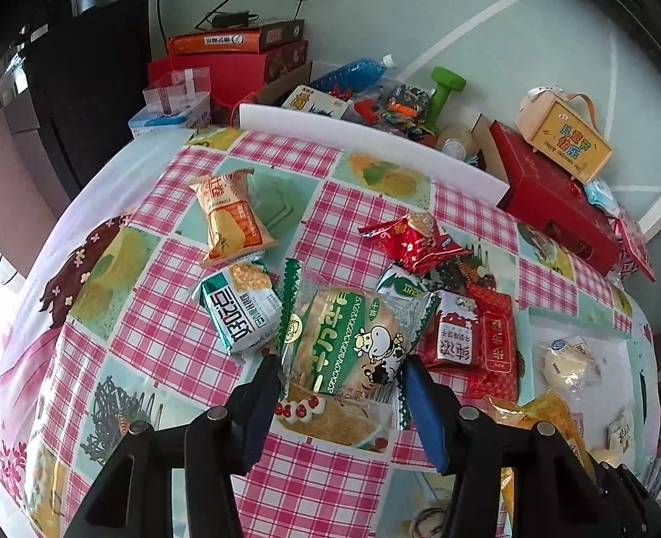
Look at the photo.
### How far is pixel (345, 251) from where the picture was taken? Measure in centimeters.
25.7 cm

### Pick the farther one: pixel (471, 148) or pixel (424, 117).
pixel (424, 117)

### Can you tell how far pixel (483, 125) is from the camera? Measure in centimeters.
47.1 cm

### Pixel (486, 216) farther than pixel (221, 335) by? Measure in centimeters.
13.0 cm

### Measure the straight-line distance from pixel (221, 335) to pixel (483, 125). Measure in centimeters.
61.7 cm

### Give an estimate of the distance between pixel (471, 148) and pixel (424, 117). Measure in centimeters.
14.1 cm

### Tell me how far into the scene pixel (402, 188) sits, measured from the camera. Measure in centimeters.
30.3 cm

